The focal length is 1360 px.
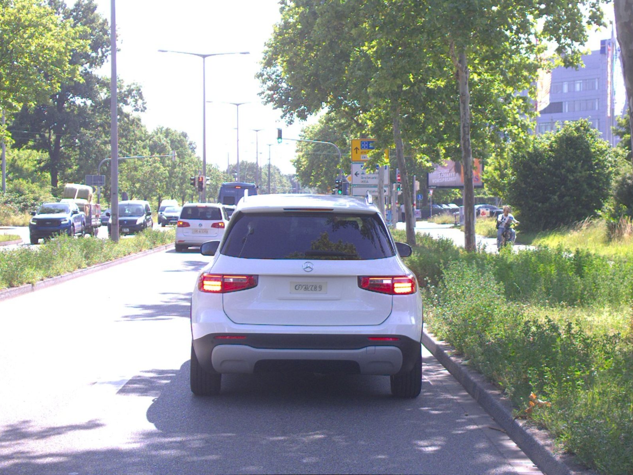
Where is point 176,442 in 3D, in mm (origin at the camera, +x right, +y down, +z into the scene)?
(-917, 1336, 8893)

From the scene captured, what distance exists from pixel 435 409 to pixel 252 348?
1.59 metres

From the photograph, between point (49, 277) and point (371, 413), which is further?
point (49, 277)

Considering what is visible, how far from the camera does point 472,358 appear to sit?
12.9 meters

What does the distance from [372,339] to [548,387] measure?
1342 mm

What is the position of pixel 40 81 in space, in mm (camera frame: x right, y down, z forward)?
(-11679, -6551, 57360)

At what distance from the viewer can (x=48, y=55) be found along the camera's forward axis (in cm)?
6030

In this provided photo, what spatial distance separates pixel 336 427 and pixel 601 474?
277 centimetres

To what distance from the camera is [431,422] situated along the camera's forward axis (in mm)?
9723

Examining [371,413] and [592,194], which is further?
[592,194]

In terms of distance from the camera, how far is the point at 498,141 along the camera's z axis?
4463cm

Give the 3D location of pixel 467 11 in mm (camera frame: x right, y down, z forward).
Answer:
(2672, -3988, 24081)

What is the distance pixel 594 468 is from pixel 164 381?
210 inches

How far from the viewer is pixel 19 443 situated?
8.67 m

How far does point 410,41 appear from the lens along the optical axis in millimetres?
26503

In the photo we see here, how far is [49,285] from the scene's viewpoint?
23.9 meters

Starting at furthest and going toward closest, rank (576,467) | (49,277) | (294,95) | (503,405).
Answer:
(294,95), (49,277), (503,405), (576,467)

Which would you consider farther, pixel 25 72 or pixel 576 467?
pixel 25 72

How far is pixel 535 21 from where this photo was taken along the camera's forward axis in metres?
25.8

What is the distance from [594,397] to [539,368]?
1.05 meters

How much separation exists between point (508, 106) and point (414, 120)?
9.45ft

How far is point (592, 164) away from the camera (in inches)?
2298

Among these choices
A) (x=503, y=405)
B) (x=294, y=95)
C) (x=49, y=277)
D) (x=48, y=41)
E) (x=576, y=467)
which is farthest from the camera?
(x=294, y=95)
